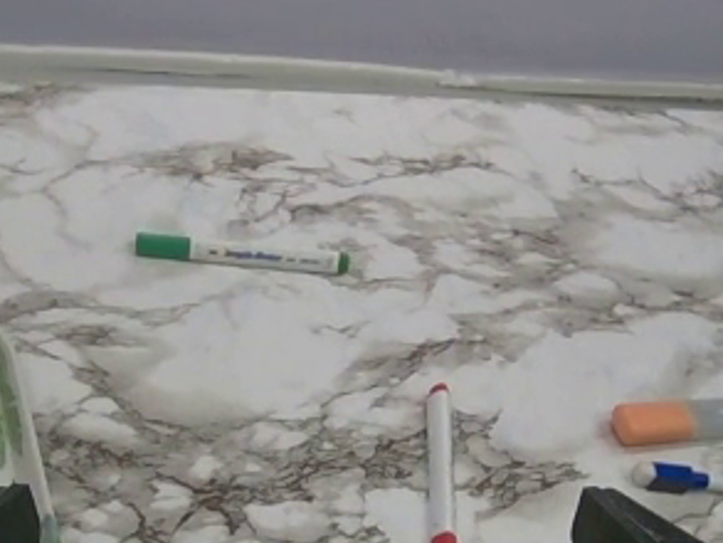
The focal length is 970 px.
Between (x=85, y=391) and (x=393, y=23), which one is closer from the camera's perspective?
(x=85, y=391)

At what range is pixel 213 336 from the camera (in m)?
0.521

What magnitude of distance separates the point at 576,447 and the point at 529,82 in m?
0.347

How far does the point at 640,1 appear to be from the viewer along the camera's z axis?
0.775 m

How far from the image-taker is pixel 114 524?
429mm

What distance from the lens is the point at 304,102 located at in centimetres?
68.8

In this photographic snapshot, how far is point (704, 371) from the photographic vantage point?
588 millimetres

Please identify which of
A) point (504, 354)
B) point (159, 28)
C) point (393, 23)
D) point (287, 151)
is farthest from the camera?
point (393, 23)

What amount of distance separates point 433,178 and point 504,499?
24.9 centimetres

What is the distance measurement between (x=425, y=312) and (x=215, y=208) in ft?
0.464

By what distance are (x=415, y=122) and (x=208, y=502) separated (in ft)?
1.141

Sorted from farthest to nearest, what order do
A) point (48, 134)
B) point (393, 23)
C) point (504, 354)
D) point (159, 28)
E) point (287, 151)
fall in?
point (393, 23) → point (159, 28) → point (287, 151) → point (48, 134) → point (504, 354)

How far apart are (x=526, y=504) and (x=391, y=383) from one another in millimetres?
97

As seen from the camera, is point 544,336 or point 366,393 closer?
point 366,393

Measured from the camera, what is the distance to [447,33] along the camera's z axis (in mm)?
753

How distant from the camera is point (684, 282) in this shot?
643 millimetres

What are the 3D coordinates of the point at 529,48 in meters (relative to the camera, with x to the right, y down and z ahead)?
(0.130, -0.172, 0.781)

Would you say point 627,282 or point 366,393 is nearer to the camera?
point 366,393

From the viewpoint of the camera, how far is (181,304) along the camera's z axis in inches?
20.94

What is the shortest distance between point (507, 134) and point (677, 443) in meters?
0.272

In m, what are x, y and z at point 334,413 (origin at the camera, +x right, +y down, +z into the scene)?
(-0.014, 0.075, 0.502)

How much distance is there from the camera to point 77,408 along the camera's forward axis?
0.469 meters

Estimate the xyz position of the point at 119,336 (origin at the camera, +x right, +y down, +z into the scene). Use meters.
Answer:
(-0.127, 0.035, 0.507)
